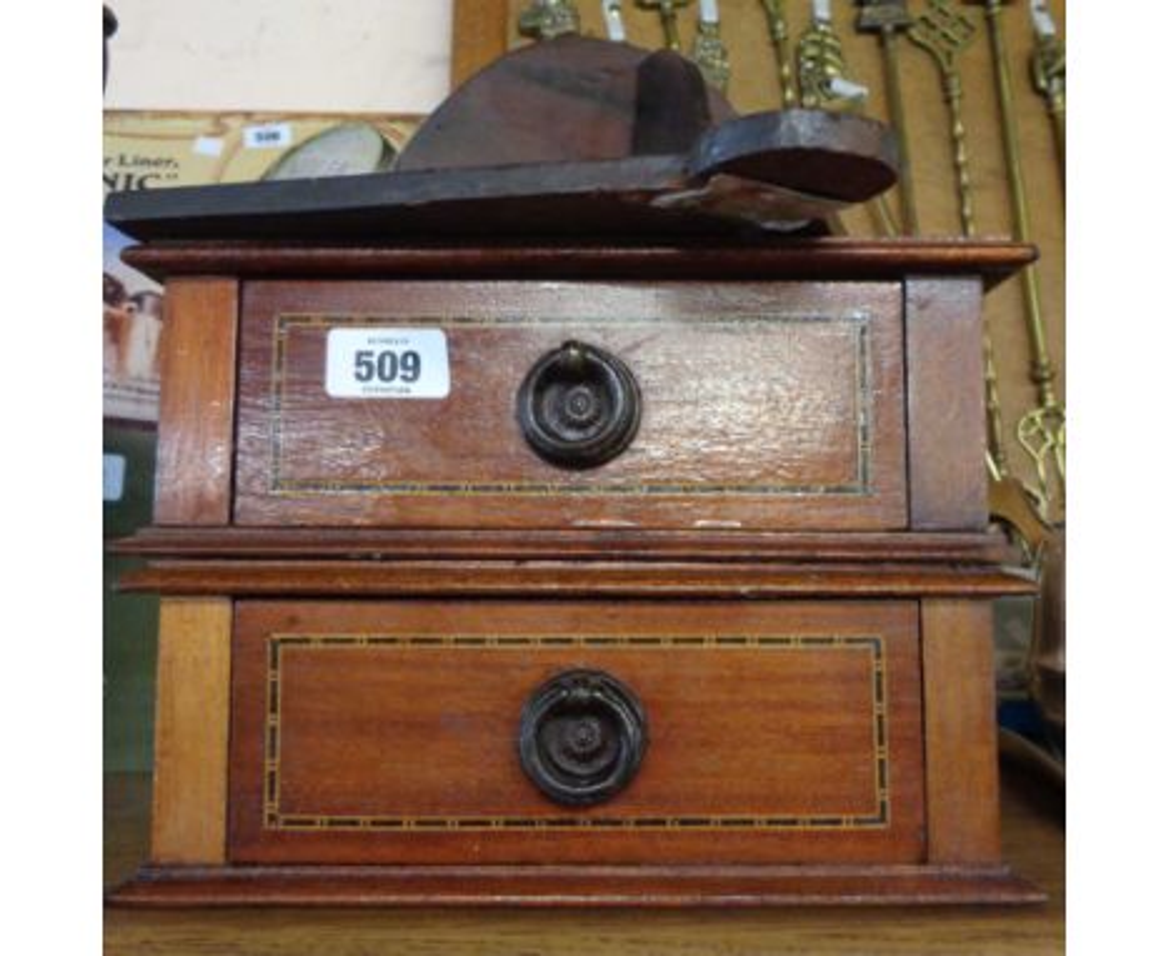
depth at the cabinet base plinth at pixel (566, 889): 0.562 meters.
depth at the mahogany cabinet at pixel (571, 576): 0.573 meters.
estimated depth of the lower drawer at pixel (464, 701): 0.575 meters.
